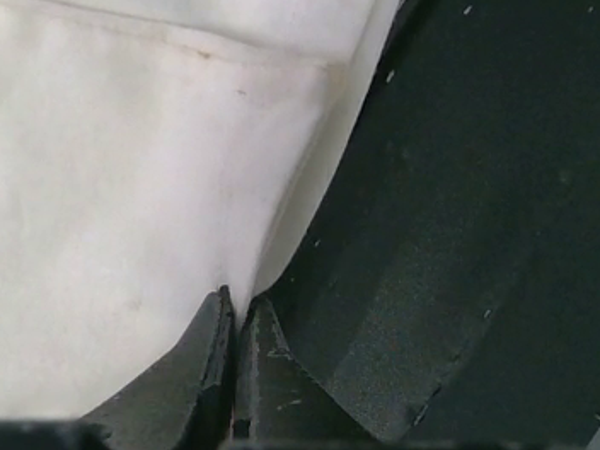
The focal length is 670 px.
Question: Depth of point column 597, row 254 from the viewer (m)? Answer in a sentence.
Answer: Its depth is about 0.197m.

Question: Depth of point column 80, row 84 from the viewer (m)? Answer in a sentence.
Answer: The camera is 0.154m from point column 80, row 84.

Question: Judging from the image, how far is point column 80, row 84 from point column 597, row 254 (m)? Answer in a sentence.
Answer: It's about 0.150m.

Question: How far is it from point column 571, row 126 over to point column 406, row 336 (m)? Tell me briefly.
Answer: About 0.075m.

